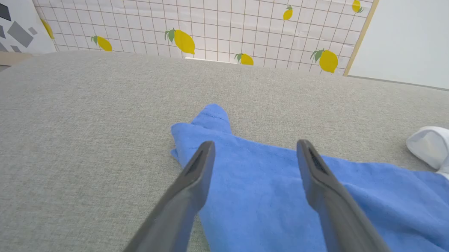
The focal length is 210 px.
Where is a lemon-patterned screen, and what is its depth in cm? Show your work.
Position in the image: (215, 20)
Edge pixels: (52, 30), (362, 30)
Size in the image = 362 − 52 = 310 px
True size ≈ 122.8 cm
Depth = focal length × true size ÷ size in the image = 210 × 122.8 ÷ 310 = 83.2 cm
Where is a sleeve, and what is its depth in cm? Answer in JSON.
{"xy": [257, 208], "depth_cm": 15.7}
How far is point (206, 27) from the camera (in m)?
0.80
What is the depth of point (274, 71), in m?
0.37
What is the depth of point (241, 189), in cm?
16.6
